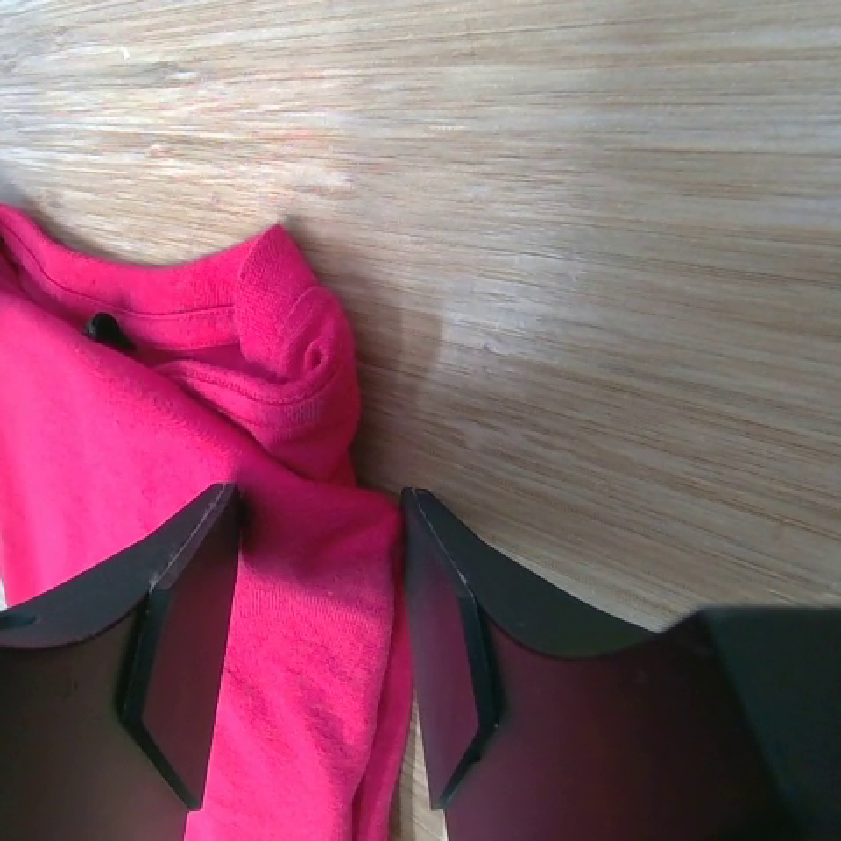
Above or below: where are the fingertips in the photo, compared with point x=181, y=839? above
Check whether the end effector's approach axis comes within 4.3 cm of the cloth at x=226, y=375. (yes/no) yes
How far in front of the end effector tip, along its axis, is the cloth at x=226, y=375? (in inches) 1.0 in
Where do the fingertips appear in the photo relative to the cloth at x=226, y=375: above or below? below
